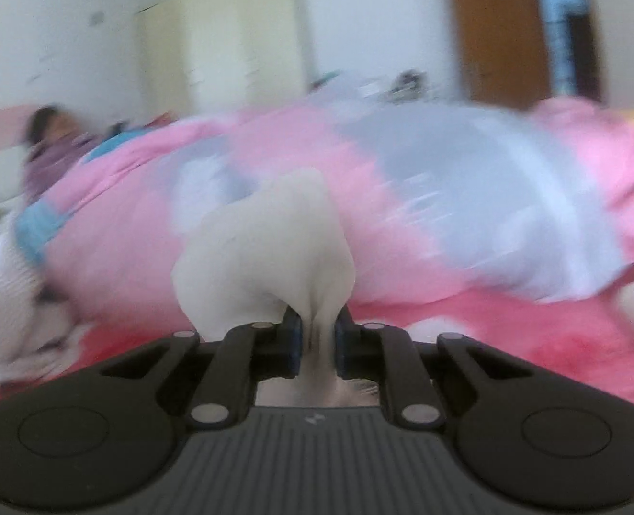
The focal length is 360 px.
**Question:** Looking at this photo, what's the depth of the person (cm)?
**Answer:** 104 centimetres

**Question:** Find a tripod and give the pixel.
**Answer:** No tripod in this image

